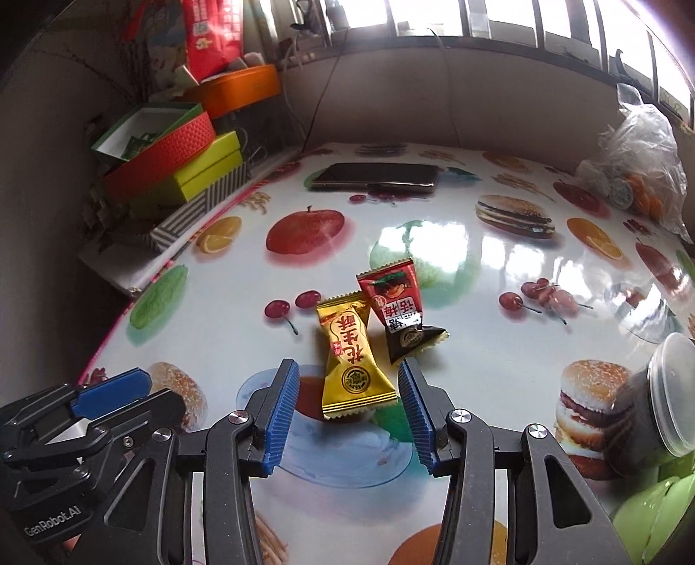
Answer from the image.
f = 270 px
Query: Give me the depth of the surface at x=442, y=305. [mm] Reply in plain English.
Result: The camera sees the surface at x=442, y=305 at a depth of 176 millimeters.
Query: Could you estimate how far the bench @ x=478, y=304 is from the camera? [mm] Reply in plain English.
Result: The bench @ x=478, y=304 appears at a camera distance of 171 millimeters.
Query: Between the gold snack packet @ x=353, y=363 and the bench @ x=478, y=304, how far is it? [mm] Reply in plain English.
Result: Measured point to point, the bench @ x=478, y=304 and the gold snack packet @ x=353, y=363 are 98 millimeters apart.
Query: Distance of the surface at x=232, y=399 relative to the surface at x=336, y=266? [mm] Reply in plain English.
Result: From the surface at x=336, y=266 to the surface at x=232, y=399 it is 131 millimeters.
Query: What distance is the gold snack packet @ x=353, y=363 from the camera at? [mm] Reply in plain English.
Result: In camera coordinates, the gold snack packet @ x=353, y=363 has a depth of 138 millimeters.
Query: Who is nearer to the camera, the surface at x=380, y=524 or the surface at x=458, y=455? Reply in plain English.
Result: Comparing the surface at x=380, y=524 with the surface at x=458, y=455, the nearer to the camera is the surface at x=458, y=455.
Query: How far is the surface at x=232, y=399 from me, looking through this camera? [mm] Reply in plain English.
Result: The depth of the surface at x=232, y=399 is 153 millimeters.
